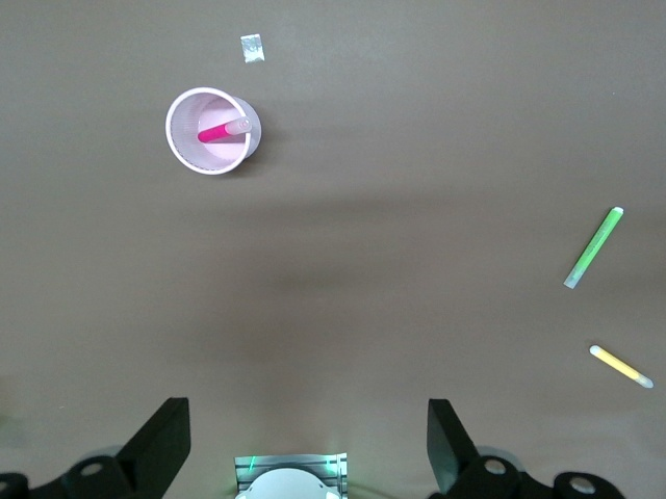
In camera coordinates, the surface at (47, 463) has a depth of 69.1 centimetres.
The camera sees the surface at (151, 197) at a depth of 54.8 centimetres.
Taking depth into account, the surface at (47, 463) and the surface at (387, 263) are 67.9 centimetres apart.
The range from the camera to the surface at (312, 253) is 57.9 centimetres.
Checking the surface at (513, 282) against the surface at (450, 468), the one with less depth is the surface at (450, 468).
The direct distance between the surface at (513, 282) and the surface at (553, 475) works out to 40.4 centimetres.
